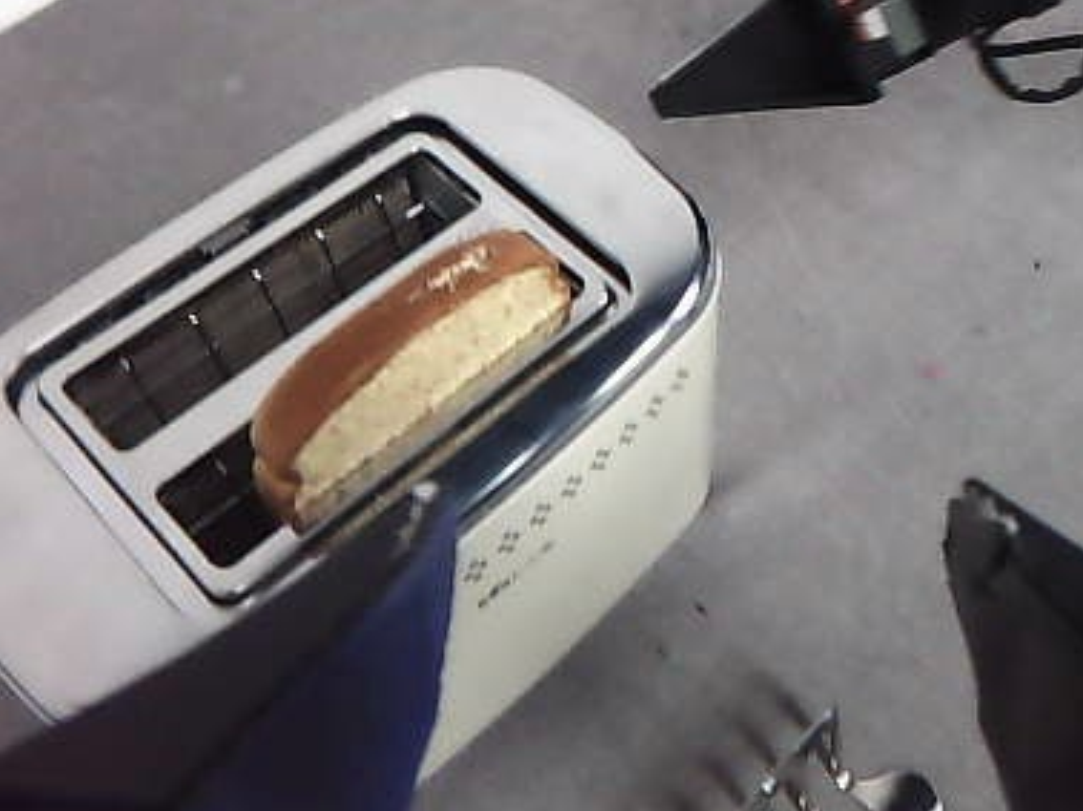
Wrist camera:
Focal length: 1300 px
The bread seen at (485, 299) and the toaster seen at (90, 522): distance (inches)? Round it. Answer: My estimate is 5in.
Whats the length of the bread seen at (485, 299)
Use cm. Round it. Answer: 10cm or so.
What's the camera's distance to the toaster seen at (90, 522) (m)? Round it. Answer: 0.38m, roughly.
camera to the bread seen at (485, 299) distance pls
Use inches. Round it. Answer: Roughly 15in from the viewpoint.
